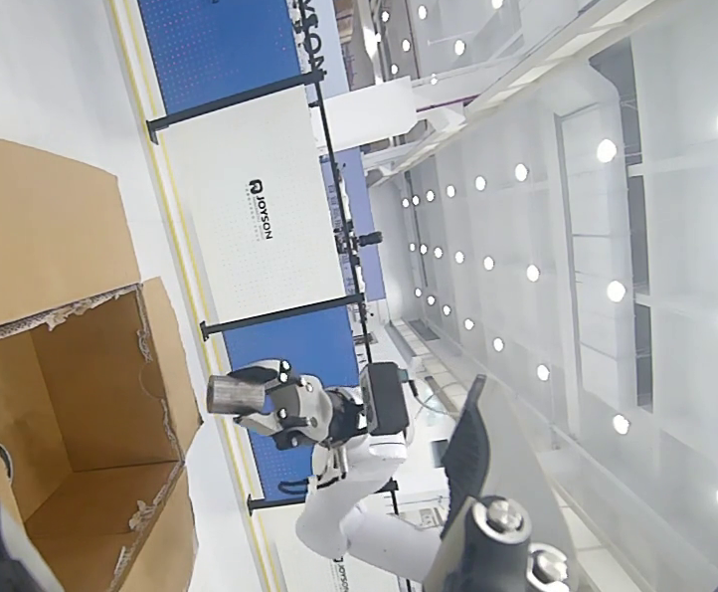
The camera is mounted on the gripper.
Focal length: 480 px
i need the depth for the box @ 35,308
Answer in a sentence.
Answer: I'd estimate 0.9 ft.
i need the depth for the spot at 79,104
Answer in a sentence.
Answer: I'd estimate 6.9 ft.
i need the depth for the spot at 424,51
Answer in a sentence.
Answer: I'd estimate 25.3 ft.
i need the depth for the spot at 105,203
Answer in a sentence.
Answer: I'd estimate 1.4 ft.
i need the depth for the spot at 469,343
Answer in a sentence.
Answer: I'd estimate 25.8 ft.
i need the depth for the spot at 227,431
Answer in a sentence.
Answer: I'd estimate 10.6 ft.
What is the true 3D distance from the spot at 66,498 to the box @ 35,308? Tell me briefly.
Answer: About 1.0 ft apart.
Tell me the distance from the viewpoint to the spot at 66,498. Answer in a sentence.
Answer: The camera is 1.5 ft from the spot at 66,498.
